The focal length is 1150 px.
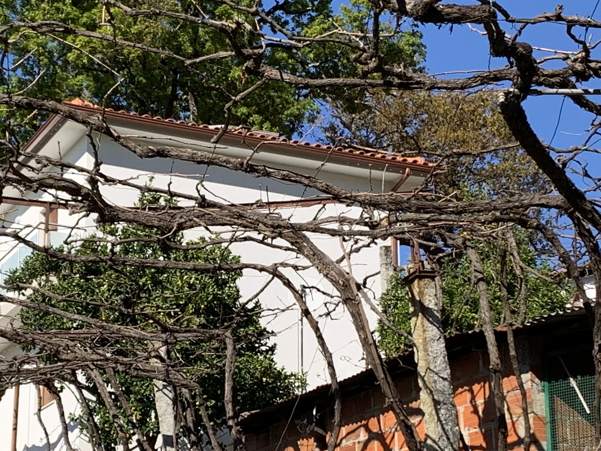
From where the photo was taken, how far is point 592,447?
9.00m

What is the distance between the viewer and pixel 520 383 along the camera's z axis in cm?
880

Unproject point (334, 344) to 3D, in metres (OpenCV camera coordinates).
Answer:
(0.52, 1.81, 17.65)

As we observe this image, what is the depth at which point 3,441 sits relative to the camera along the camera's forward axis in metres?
22.7

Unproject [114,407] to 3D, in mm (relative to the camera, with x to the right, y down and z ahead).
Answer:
(-2640, 2578, 16152)

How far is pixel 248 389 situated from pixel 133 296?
90.9 inches

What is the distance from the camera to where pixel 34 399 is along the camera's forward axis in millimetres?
20586

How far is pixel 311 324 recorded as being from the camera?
10103mm

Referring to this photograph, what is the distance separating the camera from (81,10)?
24843 millimetres

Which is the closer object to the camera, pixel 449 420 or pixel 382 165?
pixel 449 420

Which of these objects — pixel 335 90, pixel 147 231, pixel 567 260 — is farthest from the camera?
pixel 335 90

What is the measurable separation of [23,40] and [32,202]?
15.4 metres

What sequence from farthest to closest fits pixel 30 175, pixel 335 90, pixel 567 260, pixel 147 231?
pixel 335 90 > pixel 147 231 > pixel 30 175 > pixel 567 260

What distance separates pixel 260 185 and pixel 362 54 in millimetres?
12382

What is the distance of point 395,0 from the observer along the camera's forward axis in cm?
500

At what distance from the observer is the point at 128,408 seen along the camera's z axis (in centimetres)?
1566

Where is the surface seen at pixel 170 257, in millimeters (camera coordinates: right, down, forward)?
(-1589, 386, 14118)

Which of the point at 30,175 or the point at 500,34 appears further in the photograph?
the point at 30,175

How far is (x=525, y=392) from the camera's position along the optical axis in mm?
8978

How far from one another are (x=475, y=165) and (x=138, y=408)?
12063mm

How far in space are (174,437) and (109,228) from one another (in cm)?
281

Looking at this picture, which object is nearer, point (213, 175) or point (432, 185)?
point (432, 185)

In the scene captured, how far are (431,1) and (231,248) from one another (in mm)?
13084
